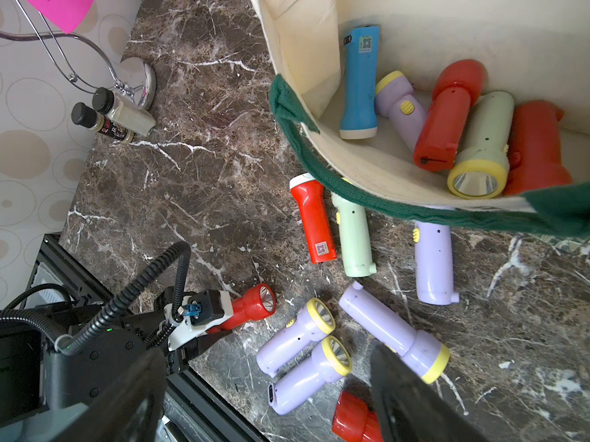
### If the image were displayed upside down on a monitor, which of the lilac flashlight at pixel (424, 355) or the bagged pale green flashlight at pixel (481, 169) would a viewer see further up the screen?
the lilac flashlight

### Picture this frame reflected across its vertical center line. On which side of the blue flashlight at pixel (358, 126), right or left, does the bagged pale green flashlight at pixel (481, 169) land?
left

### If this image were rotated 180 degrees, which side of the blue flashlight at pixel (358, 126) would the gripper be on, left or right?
right

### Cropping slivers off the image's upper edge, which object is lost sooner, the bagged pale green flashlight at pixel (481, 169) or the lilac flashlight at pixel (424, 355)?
the bagged pale green flashlight

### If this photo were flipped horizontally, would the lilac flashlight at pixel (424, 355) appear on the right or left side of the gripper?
left

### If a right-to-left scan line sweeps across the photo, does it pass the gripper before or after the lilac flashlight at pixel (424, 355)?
after

